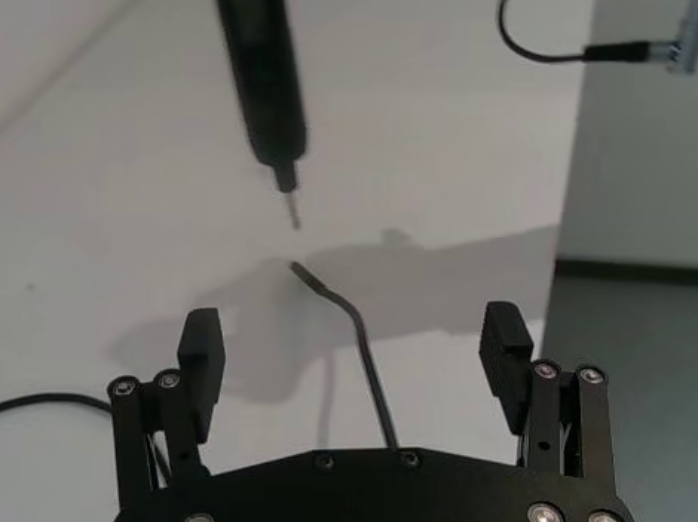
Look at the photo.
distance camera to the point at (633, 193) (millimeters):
1098
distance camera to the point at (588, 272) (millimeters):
1271
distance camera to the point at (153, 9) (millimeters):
693
